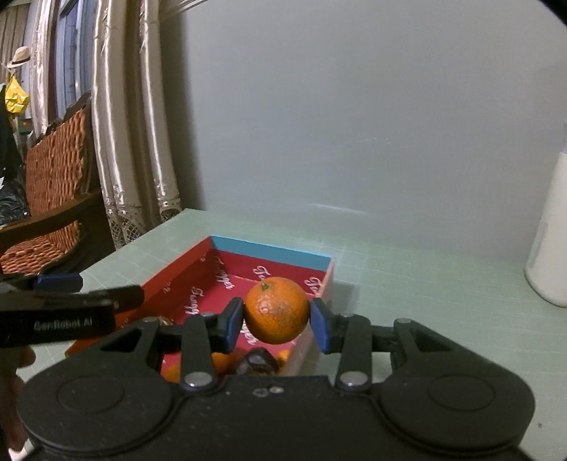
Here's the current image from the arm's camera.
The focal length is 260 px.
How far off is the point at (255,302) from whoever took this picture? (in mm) 131 millimeters.
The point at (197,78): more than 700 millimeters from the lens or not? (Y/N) N
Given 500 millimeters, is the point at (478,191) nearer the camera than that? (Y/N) Y
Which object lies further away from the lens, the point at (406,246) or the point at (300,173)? I think the point at (300,173).
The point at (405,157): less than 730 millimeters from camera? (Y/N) Y
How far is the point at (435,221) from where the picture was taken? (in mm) Somewhere near 400 millimeters.
